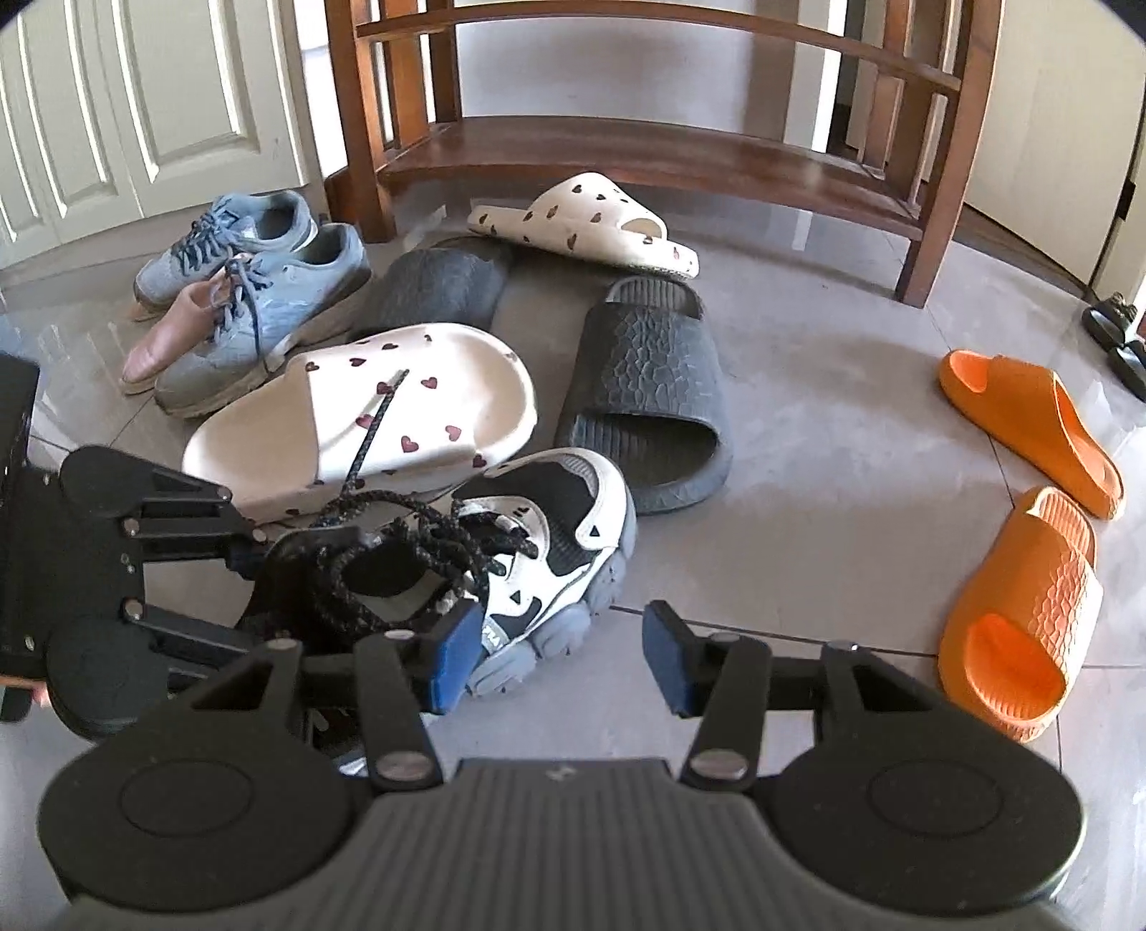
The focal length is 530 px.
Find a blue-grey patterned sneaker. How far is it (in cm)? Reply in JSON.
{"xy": [288, 298], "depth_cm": 38.4}
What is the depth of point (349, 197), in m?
0.597
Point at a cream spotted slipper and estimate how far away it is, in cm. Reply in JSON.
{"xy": [582, 218], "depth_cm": 42.9}
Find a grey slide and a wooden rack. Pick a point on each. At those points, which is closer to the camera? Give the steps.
Grey slide: pixel (646, 399), depth ≈ 31.3 cm
Wooden rack: pixel (877, 189), depth ≈ 51.3 cm
Depths: 31.3 < 51.3
Closer: grey slide
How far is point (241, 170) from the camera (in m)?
0.519
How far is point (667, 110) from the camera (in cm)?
69.0
